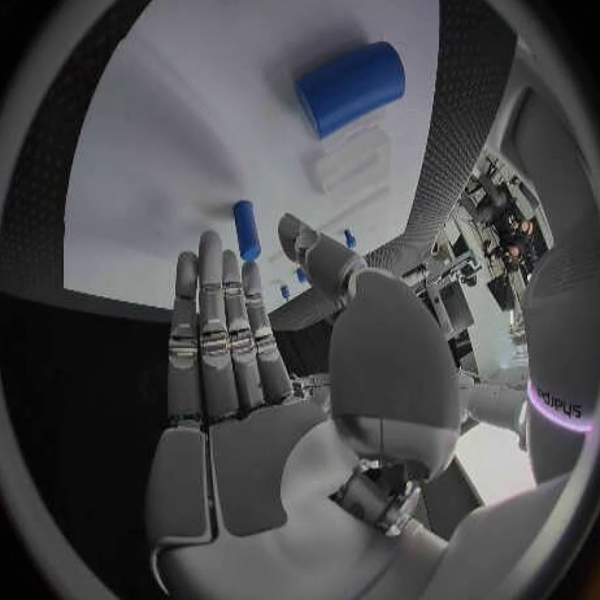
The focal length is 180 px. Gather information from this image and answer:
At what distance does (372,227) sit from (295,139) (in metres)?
0.182

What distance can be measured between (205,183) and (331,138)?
0.101 meters

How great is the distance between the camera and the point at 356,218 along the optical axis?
0.212 metres

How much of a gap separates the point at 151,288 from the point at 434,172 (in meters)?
0.400

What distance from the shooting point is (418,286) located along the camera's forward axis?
3.492 ft

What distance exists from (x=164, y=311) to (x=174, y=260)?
0.421 ft

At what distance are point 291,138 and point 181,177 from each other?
0.083 metres

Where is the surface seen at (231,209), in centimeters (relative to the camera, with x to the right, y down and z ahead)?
(-6.0, -6.4, 13.9)

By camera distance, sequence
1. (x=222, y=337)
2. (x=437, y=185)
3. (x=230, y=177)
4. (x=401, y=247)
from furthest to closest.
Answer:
1. (x=401, y=247)
2. (x=437, y=185)
3. (x=230, y=177)
4. (x=222, y=337)

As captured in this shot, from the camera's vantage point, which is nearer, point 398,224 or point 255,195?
point 255,195

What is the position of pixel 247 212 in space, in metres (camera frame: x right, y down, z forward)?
(-0.041, -0.055, 0.126)

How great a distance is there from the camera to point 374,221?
234mm

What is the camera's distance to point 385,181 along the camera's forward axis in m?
0.167

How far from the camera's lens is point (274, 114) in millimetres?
87

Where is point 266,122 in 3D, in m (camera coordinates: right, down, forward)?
(-0.021, -0.093, 0.090)

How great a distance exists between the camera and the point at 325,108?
2.76 inches

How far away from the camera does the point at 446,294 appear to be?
1046 millimetres

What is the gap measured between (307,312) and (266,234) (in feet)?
1.284

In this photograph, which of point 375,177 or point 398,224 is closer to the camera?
point 375,177

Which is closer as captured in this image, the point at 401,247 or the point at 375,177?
the point at 375,177

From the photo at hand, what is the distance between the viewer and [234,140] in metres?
0.092

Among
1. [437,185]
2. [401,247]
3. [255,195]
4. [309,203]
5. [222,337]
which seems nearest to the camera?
[222,337]

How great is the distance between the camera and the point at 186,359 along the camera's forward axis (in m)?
0.076
